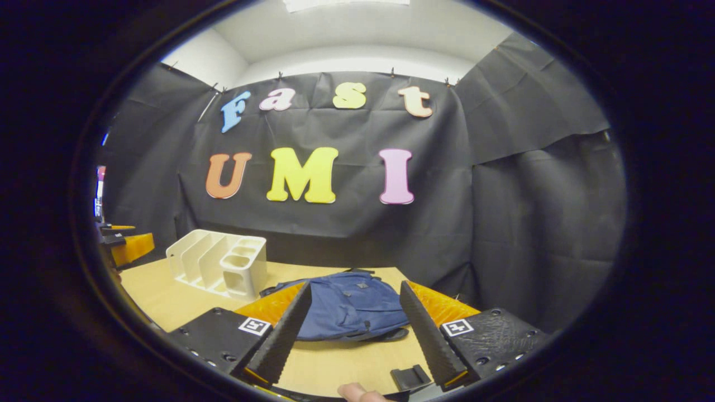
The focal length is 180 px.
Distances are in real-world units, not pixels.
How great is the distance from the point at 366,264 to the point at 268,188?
63.9 cm

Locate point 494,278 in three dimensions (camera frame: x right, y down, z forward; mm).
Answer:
(599, 294, 571)

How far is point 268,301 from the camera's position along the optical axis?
3.71 inches

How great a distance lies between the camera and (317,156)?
839 millimetres

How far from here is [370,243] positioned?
845mm

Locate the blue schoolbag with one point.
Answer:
(349,304)

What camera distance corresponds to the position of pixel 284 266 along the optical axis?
0.804m

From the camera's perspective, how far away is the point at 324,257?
2.762 feet

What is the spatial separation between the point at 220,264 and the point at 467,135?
120.5 centimetres

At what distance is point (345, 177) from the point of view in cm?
83.9

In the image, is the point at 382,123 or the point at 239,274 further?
the point at 382,123

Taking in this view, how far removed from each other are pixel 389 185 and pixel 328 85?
0.841 metres

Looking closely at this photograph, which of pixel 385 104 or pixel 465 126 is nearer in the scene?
pixel 465 126

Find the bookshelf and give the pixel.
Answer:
(218, 262)

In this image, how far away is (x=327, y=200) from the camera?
2.740ft

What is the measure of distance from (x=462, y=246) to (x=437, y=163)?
47.9 cm

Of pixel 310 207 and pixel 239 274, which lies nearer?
pixel 239 274

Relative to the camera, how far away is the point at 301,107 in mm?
853

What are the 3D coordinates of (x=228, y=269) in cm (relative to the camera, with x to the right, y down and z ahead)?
(-34.4, 16.0, 39.4)
